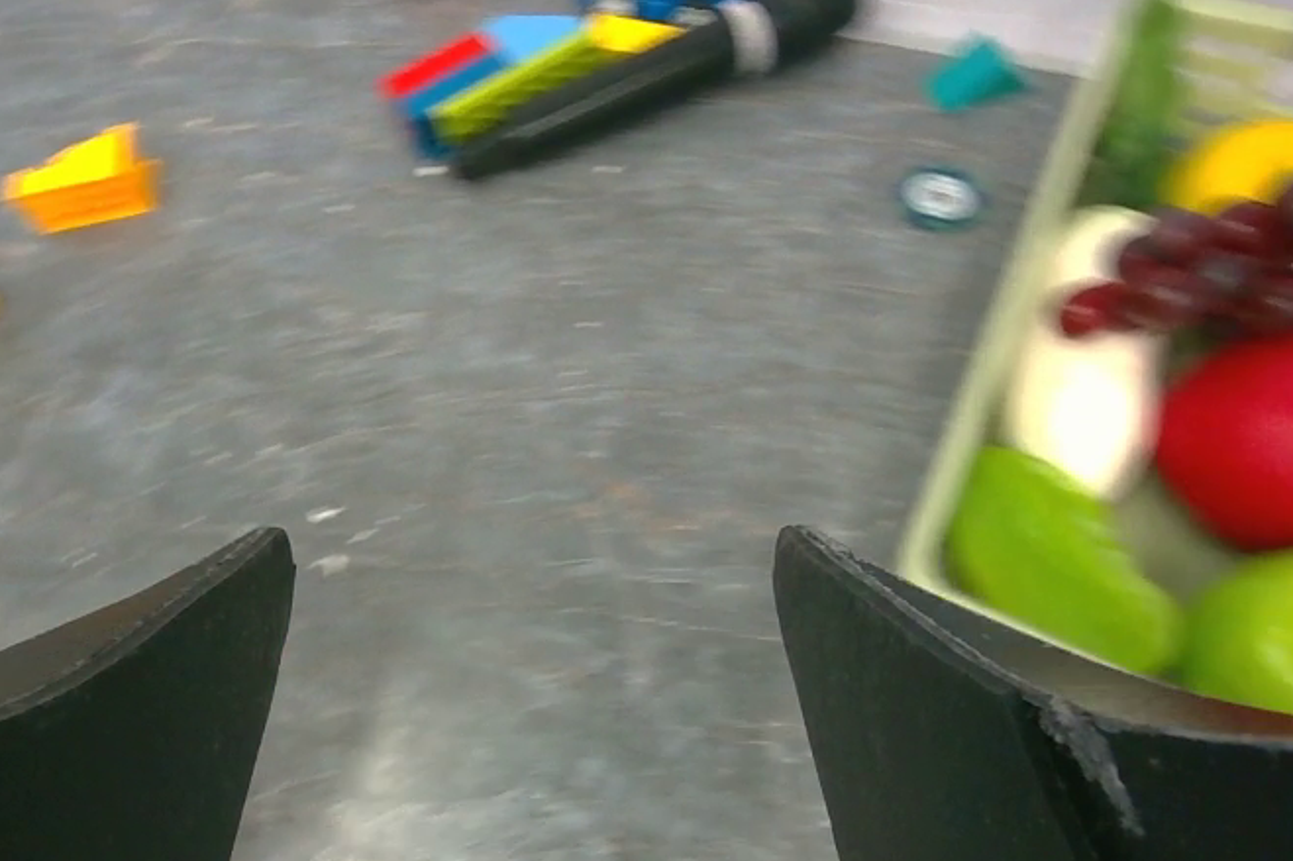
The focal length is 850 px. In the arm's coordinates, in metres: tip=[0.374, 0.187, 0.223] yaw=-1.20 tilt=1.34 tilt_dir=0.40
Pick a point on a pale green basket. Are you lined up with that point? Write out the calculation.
Pale green basket: pixel (1246, 40)
Where the gripper would land if lowered straight down: (603, 717)
Error right in the picture ≈ 0.276 m
Error up in the picture ≈ 0.248 m
Picture right, in the arm's axes = (cos(yaw), sin(yaw)) = (cos(-1.20), sin(-1.20)) = (0.362, -0.932)
Picture up, in the arm's axes = (-sin(yaw), cos(yaw)) = (0.932, 0.362)
Move = error right · picture right + error up · picture up = 0.276 · (0.362, -0.932) + 0.248 · (0.932, 0.362) = (0.331, -0.167) m
New position = tip + move = (0.374, 0.187) + (0.331, -0.167) = (0.705, 0.020) m
Distance to move = √(0.331² + (-0.167)²) = 0.371 m
Lined up (within 0.02 m)? 0.371 ≥ 0.02, so no
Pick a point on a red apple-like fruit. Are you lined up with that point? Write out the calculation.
Red apple-like fruit: pixel (1264, 457)
Where the gripper would land if lowered straight down: (603, 717)
Error right in the picture ≈ 0.226 m
Error up in the picture ≈ 0.068 m
Picture right, in the arm's axes = (cos(yaw), sin(yaw)) = (cos(-1.20), sin(-1.20)) = (0.362, -0.932)
Picture up, in the arm's axes = (-sin(yaw), cos(yaw)) = (0.932, 0.362)
Move = error right · picture right + error up · picture up = 0.226 · (0.362, -0.932) + 0.068 · (0.932, 0.362) = (0.145, -0.186) m
New position = tip + move = (0.374, 0.187) + (0.145, -0.186) = (0.519, 0.001) m
Distance to move = √(0.145² + (-0.186)²) = 0.236 m
Lined up (within 0.02 m)? 0.236 ≥ 0.02, so no
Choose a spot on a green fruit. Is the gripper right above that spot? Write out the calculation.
Green fruit: pixel (1038, 559)
Where the gripper would land if lowered straight down: (603, 717)
Error right in the picture ≈ 0.156 m
Error up in the picture ≈ 0.042 m
Picture right, in the arm's axes = (cos(yaw), sin(yaw)) = (cos(-1.20), sin(-1.20)) = (0.362, -0.932)
Picture up, in the arm's axes = (-sin(yaw), cos(yaw)) = (0.932, 0.362)
Move = error right · picture right + error up · picture up = 0.156 · (0.362, -0.932) + 0.042 · (0.932, 0.362) = (0.096, -0.130) m
New position = tip + move = (0.374, 0.187) + (0.096, -0.130) = (0.470, 0.057) m
Distance to move = √(0.096² + (-0.130)²) = 0.162 m
Lined up (within 0.02 m)? 0.162 ≥ 0.02, so no
